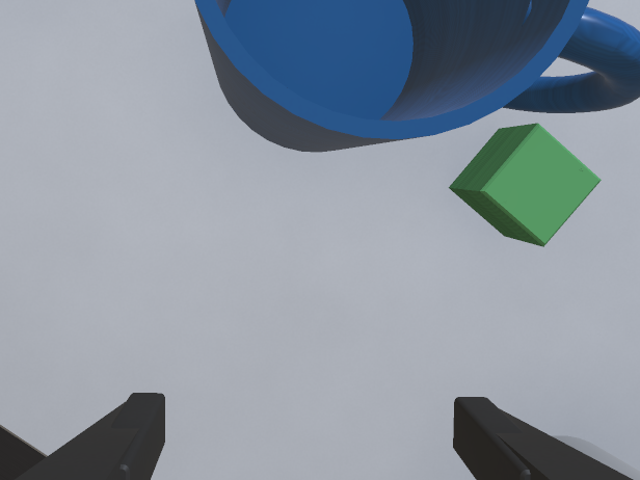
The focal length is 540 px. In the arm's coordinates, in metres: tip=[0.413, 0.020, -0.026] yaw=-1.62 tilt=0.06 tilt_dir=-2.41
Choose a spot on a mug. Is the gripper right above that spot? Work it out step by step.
Mug: at (403, 28)
Going straight down, the gripper lands at: (284, 326)
Offset right in the picture ≈ 0.037 m
Offset up in the picture ≈ 0.101 m
Picture right, in the arm's axes = (cos(yaw), sin(yaw)) = (cos(-1.62), sin(-1.62)) = (-0.049, -0.999)
Picture up, in the arm's axes = (-sin(yaw), cos(yaw)) = (0.999, -0.049)
Move = offset right × picture right + offset up × picture up = 0.037 × (-0.049, -0.999) + 0.101 × (0.999, -0.049) = (0.099, -0.042) m
Goal = tip + move = (0.413, 0.020) + (0.099, -0.042) = (0.512, -0.022) m
Length of the move = √(0.099² + (-0.042)²) = 0.108 m
Lined up (within 0.02 m)? 0.108 ≥ 0.02, so no
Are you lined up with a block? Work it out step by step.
Block: at (525, 183)
Going straight down, the gripper lands at: (284, 326)
Offset right in the picture ≈ 0.069 m
Offset up in the picture ≈ 0.051 m
Picture right, in the arm's axes = (cos(yaw), sin(yaw)) = (cos(-1.62), sin(-1.62)) = (-0.049, -0.999)
Picture up, in the arm's axes = (-sin(yaw), cos(yaw)) = (0.999, -0.049)
Move = offset right × picture right + offset up × picture up = 0.069 × (-0.049, -0.999) + 0.051 × (0.999, -0.049) = (0.048, -0.071) m
Goal = tip + move = (0.413, 0.020) + (0.048, -0.071) = (0.461, -0.051) m
Length of the move = √(0.048² + (-0.071)²) = 0.086 m
Lined up (within 0.02 m)? 0.086 ≥ 0.02, so no
